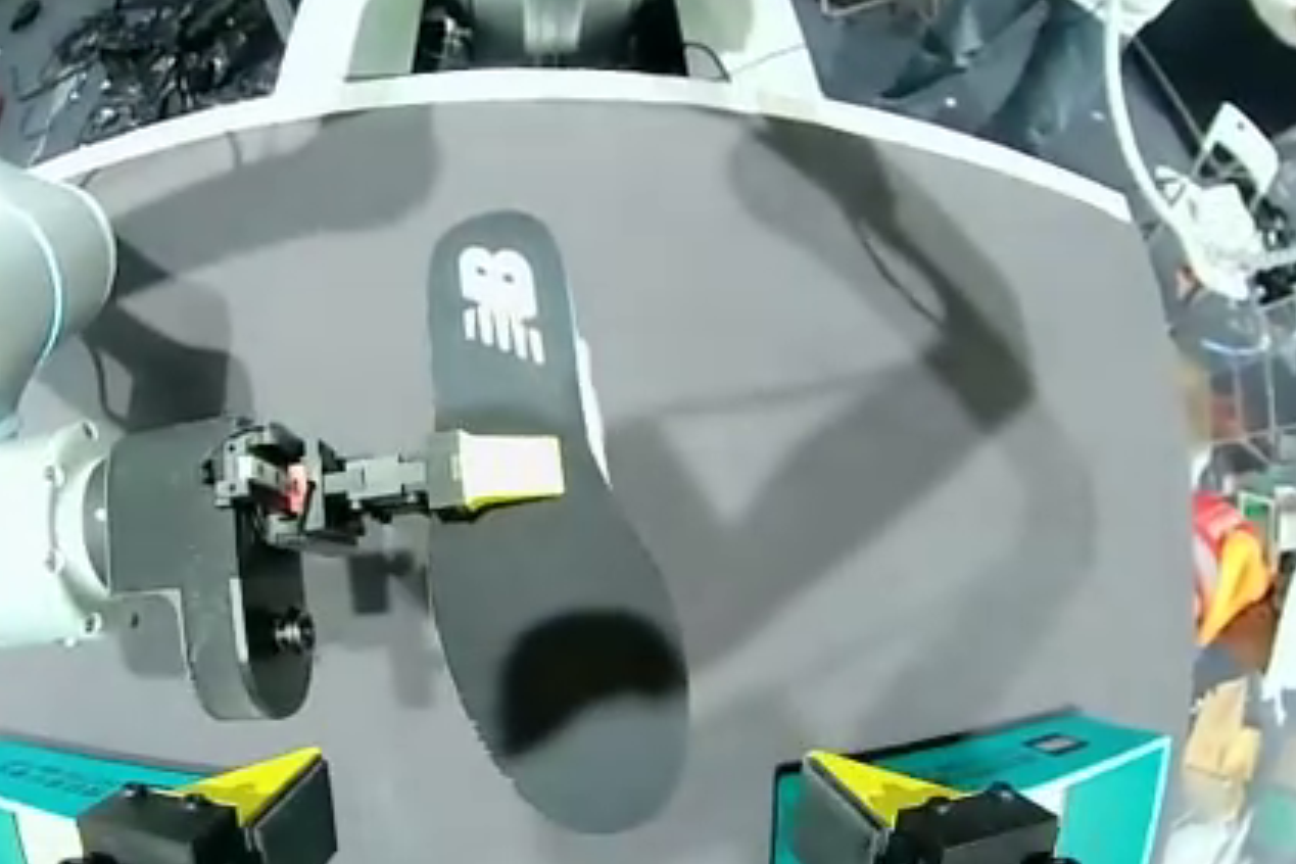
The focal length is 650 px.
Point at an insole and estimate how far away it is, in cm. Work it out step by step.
Location: (549, 595)
Opposite edges: (431, 561), (615, 503)
Size in the image = √((615 − 431)² + (561 − 503)²) = 193 px
Actual size ≈ 7.2 cm
Distance = focal length × actual size ÷ size in the image = 650 × 7.2 ÷ 193 = 24.2 cm
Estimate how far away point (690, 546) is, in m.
0.504
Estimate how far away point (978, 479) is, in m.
0.536
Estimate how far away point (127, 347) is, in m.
0.465
